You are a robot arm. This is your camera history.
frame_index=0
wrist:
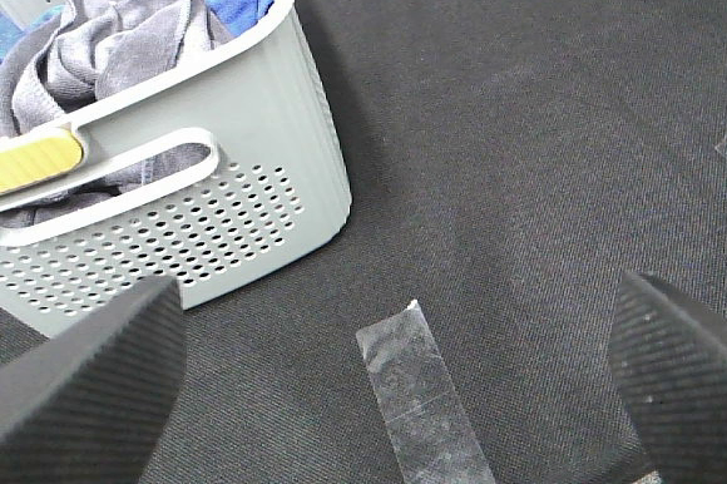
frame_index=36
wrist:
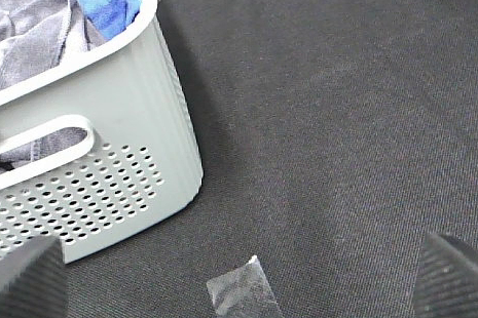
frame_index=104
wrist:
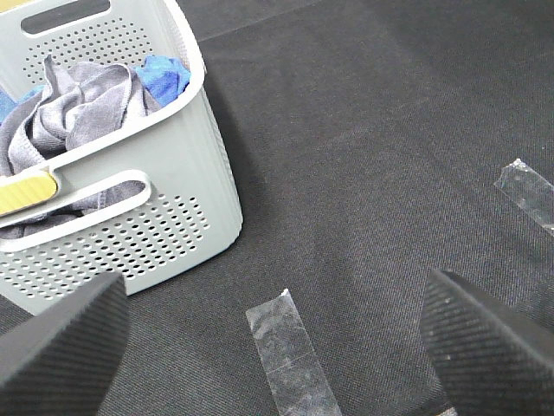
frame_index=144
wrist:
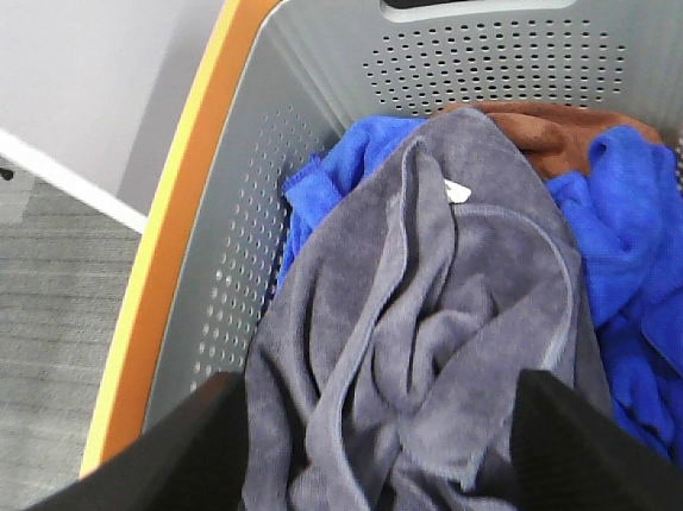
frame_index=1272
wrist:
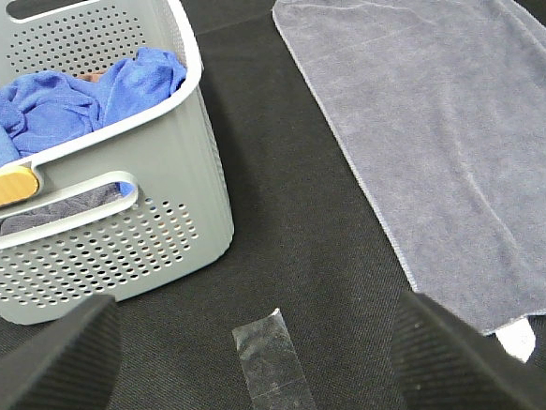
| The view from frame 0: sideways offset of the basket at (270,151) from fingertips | Left: 69 mm |
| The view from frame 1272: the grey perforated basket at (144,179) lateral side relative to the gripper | Left |
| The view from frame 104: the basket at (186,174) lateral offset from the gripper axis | Left: 68 mm |
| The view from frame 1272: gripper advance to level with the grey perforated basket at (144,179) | 211 mm |
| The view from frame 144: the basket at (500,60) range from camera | 384 mm |
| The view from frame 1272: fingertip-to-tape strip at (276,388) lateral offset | Right: 19 mm |
